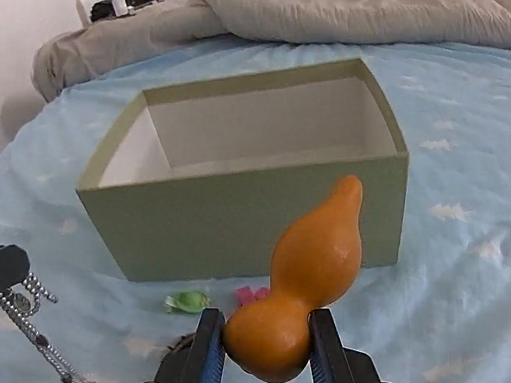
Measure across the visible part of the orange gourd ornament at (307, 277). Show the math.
Actual size ≈ 2.5 cm
Edges: (271, 255), (338, 297)
Size in the image = √((338 − 271)² + (297 − 255)²) = 79 px
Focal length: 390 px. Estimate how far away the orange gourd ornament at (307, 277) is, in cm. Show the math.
Distance = focal length × actual size ÷ size in the image = 390 × 2.5 ÷ 79 = 12.3 cm
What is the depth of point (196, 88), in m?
0.379
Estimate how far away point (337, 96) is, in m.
0.373
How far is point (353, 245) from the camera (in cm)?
12.2
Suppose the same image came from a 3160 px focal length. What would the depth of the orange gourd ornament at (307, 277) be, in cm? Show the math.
Distance = focal length × actual size ÷ size in the image = 3160 × 2.5 ÷ 79 = 100.0 cm
